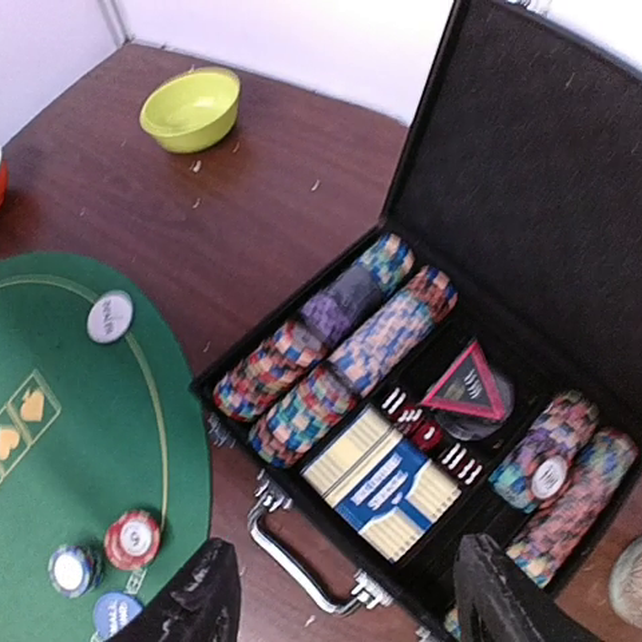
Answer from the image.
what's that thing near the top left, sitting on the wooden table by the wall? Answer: it's a shallow yellow-green bowl.
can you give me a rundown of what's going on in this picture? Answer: an open black case full of colorful poker chips, dice and cards sits on a dark reddish-brown wooden table. next to it is part of a green poker mat with a few chips and a dealer button on it. black gripper fingers poke in at the bottom edge.
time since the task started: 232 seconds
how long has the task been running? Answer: it's been running for 232 seconds.
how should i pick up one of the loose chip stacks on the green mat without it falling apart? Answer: grip the stack gently around its sides, keep it upright, and lift it straight up so the chips don't slide.
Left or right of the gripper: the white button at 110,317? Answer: left
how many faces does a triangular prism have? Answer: five faces
